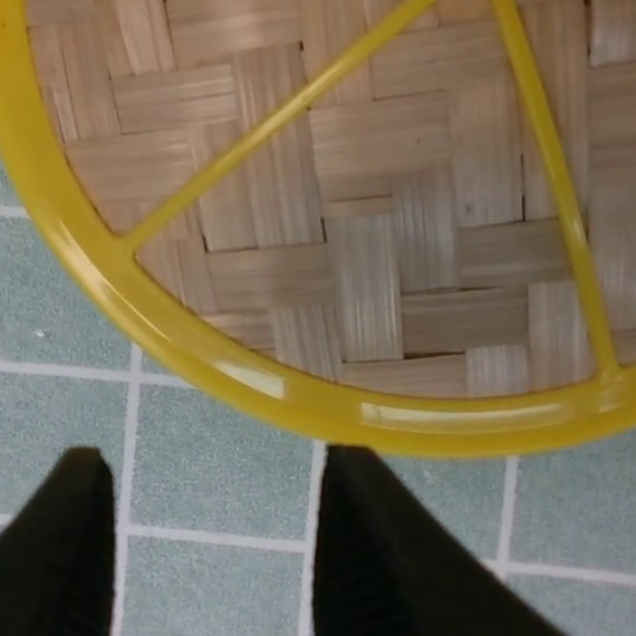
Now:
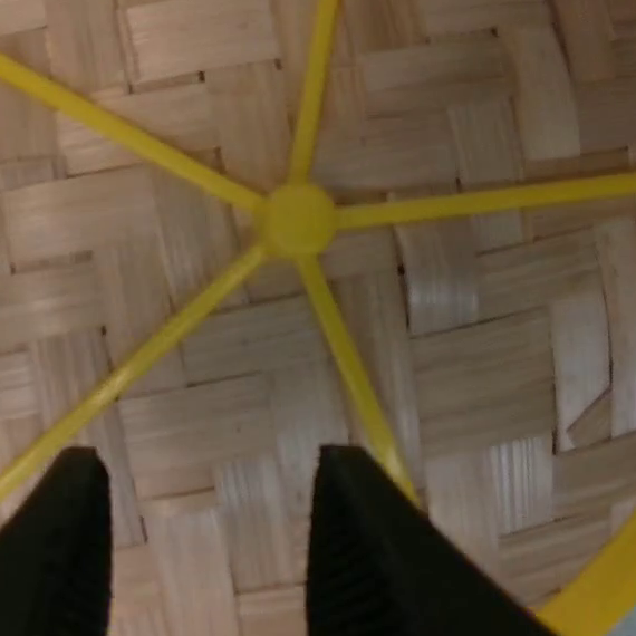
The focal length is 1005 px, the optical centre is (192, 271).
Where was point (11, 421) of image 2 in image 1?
[212, 125]
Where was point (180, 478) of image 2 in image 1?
[360, 184]
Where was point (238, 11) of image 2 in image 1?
out of view
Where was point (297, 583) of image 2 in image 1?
[458, 288]
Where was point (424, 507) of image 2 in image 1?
[585, 231]
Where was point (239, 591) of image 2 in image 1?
[405, 292]
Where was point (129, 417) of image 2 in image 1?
[318, 126]
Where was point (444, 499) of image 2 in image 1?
[607, 224]
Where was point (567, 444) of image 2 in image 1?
out of view
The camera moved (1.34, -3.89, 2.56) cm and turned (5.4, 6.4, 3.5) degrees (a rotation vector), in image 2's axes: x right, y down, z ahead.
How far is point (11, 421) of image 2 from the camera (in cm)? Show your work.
In image 1: (212, 125)
Lens distortion: small
Corrected for the turn = (212, 125) rotated by (-5.4, -6.4, -3.5) degrees = (94, 223)
Disparity in y = 223 - 421 = -198 px
Pixels from centre = 223 - 271 = -48 px
Depth = (focal length · move down - pixels from centre · move ahead) / disparity = (1005 · (-3.89) - (-48) · 2.56) / (-198) = (-3909.45 - (-122.88)) / (-198) = -3786.57 / (-198) = 19.1 cm
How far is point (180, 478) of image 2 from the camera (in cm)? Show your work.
In image 1: (360, 184)
Lens distortion: small
Corrected for the turn = (360, 184) rotated by (-5.4, -6.4, -3.5) degrees = (243, 273)
Disparity in y = 273 - 478 = -205 px
Pixels from centre = 273 - 271 = 2 px
Depth = (focal length · move down - pixels from centre · move ahead) / disparity = (1005 · (-3.89) - 2 · 2.56) / (-205) = (-3909.45 - 5.12) / (-205) = -3914.57 / (-205) = 19.1 cm
